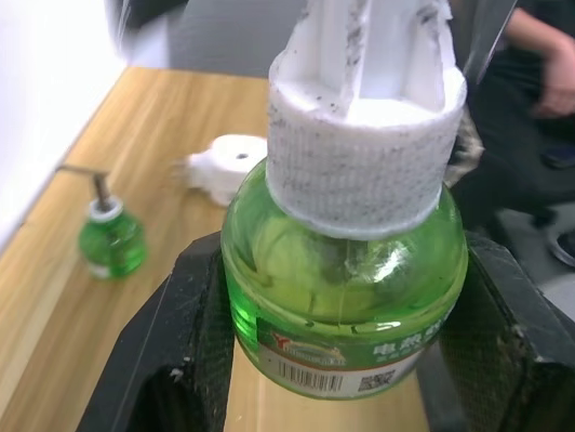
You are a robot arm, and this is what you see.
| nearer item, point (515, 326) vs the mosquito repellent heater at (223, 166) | Point (515, 326) |
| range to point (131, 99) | 0.49 metres |
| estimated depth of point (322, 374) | 0.07 metres |
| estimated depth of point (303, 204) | 0.06 metres |
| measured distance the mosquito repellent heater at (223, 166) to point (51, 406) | 0.20 metres |
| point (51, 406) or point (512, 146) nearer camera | Point (51, 406) |
